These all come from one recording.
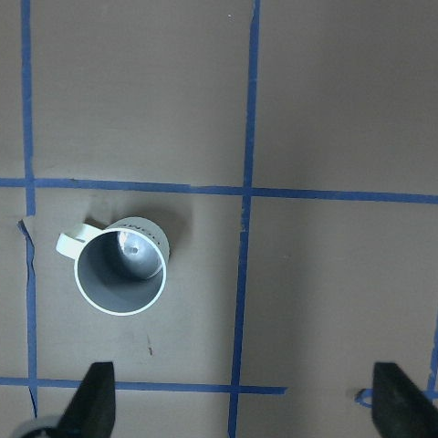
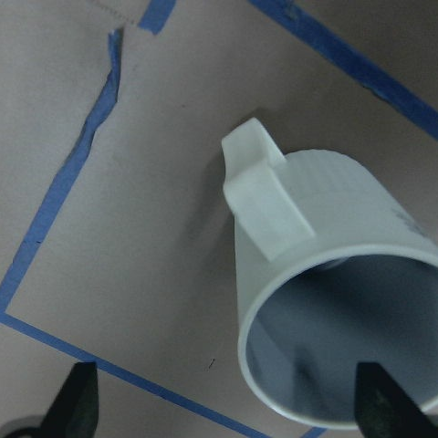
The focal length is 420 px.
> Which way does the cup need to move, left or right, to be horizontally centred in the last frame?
left
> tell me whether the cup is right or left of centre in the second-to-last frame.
left
